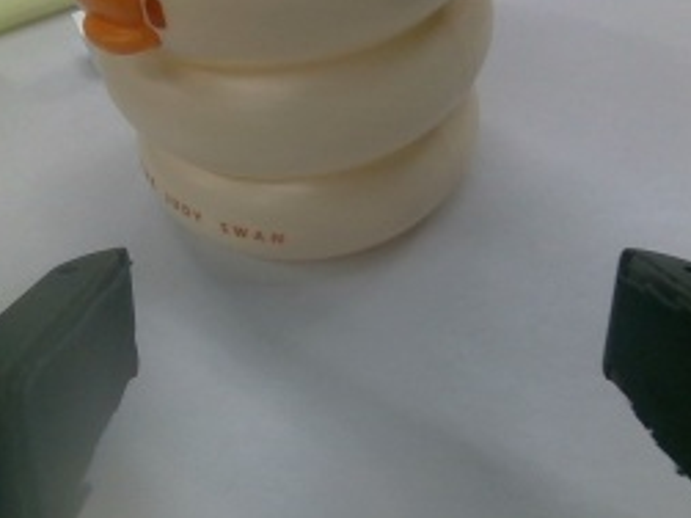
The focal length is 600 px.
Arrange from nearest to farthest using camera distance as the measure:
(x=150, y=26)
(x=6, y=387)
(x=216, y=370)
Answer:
(x=6, y=387)
(x=150, y=26)
(x=216, y=370)

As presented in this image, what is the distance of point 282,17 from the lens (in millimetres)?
103

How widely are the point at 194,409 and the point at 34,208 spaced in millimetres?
95

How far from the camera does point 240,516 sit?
0.429 feet

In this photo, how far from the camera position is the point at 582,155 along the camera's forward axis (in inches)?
7.47

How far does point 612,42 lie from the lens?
0.734ft

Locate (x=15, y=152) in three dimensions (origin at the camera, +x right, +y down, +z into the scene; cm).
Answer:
(-11.9, -3.8, 20.8)

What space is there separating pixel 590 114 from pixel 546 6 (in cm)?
6.6

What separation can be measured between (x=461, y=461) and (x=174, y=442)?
0.066 m

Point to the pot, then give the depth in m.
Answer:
(284, 75), 0.118 m

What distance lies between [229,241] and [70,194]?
0.073 metres

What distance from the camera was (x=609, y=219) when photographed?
0.572 feet

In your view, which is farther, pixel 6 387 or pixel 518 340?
pixel 518 340

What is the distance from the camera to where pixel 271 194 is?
0.143 m

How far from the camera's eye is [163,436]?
0.142 meters

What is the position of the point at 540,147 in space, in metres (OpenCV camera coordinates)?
(0.062, -0.036, 0.193)

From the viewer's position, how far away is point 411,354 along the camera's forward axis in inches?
6.00

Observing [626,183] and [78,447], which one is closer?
[78,447]
